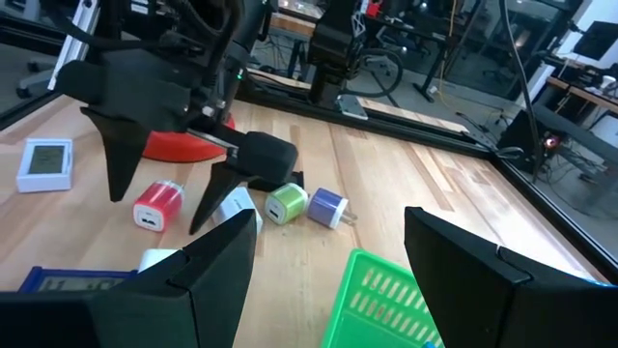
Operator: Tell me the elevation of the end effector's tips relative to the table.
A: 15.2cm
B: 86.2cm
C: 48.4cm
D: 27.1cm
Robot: A
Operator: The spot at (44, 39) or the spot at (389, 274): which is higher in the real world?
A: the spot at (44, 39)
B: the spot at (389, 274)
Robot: B
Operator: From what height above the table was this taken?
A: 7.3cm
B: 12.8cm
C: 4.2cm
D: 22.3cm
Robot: D
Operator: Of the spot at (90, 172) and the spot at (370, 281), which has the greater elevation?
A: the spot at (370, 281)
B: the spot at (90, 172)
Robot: A
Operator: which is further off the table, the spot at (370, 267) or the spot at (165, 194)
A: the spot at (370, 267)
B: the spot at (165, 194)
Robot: A
